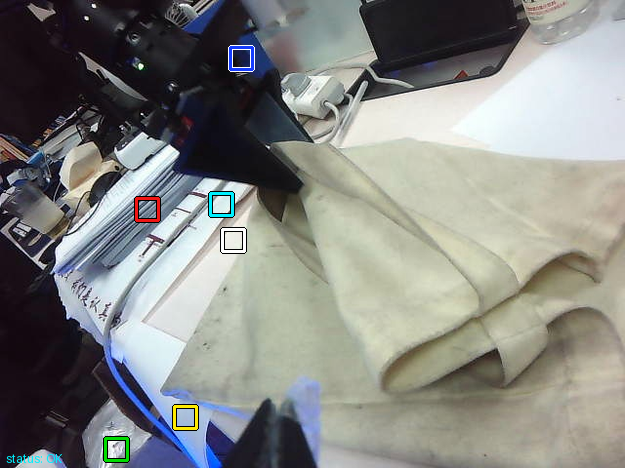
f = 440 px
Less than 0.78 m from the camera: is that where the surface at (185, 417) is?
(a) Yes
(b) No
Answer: a
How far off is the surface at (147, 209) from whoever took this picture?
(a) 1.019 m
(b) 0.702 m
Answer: b
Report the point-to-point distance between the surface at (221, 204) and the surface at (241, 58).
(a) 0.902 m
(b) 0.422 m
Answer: b
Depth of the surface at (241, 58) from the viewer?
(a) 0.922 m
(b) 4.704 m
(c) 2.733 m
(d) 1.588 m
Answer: a
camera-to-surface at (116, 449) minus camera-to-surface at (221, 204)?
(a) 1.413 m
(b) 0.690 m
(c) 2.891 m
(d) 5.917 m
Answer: b
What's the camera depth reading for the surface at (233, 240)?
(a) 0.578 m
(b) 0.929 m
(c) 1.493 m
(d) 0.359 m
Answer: a
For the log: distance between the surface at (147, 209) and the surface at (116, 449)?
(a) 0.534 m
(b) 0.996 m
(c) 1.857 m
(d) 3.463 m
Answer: b
